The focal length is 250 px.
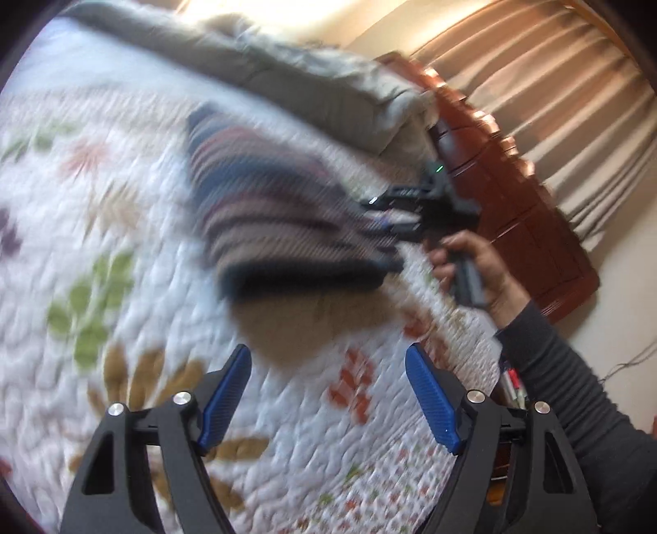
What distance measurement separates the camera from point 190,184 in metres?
0.234

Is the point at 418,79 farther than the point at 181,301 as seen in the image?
Yes

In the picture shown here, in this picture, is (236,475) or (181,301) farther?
(181,301)

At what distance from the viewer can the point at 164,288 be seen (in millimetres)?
162

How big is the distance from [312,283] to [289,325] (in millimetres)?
64

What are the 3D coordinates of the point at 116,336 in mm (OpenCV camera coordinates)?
(-138, 38, 117)

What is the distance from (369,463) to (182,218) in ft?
0.964

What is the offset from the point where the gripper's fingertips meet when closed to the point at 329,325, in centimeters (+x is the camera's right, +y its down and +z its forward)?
(0.2, 1.3, 12.8)

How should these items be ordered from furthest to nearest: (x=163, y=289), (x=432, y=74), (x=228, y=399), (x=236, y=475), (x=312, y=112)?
(x=432, y=74) → (x=312, y=112) → (x=163, y=289) → (x=236, y=475) → (x=228, y=399)

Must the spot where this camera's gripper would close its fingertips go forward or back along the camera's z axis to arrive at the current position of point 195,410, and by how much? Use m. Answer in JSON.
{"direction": "back", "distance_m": 0.061}

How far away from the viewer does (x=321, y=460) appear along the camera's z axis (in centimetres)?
16.5

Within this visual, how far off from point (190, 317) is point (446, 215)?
0.322m

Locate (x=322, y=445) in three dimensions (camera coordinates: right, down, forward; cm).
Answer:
(-0.4, 13.9, 17.6)

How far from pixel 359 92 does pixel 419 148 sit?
33.8 cm

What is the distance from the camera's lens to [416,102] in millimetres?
775

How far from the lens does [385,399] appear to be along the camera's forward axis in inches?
9.86

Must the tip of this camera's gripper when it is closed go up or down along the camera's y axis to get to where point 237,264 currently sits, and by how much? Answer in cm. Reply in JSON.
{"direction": "up", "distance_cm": 4.4}

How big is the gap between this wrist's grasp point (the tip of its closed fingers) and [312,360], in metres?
0.098

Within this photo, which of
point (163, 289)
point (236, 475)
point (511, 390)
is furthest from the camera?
point (511, 390)

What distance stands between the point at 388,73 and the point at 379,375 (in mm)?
1213

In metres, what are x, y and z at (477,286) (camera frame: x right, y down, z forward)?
(0.182, 0.010, 0.268)

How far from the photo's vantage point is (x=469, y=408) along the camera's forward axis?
0.227ft

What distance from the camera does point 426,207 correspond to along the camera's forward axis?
31.4 centimetres

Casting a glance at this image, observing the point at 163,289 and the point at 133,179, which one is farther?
the point at 133,179

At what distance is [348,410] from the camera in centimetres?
21.3

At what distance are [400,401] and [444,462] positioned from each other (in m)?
0.126

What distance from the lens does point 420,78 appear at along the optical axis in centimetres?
104.9
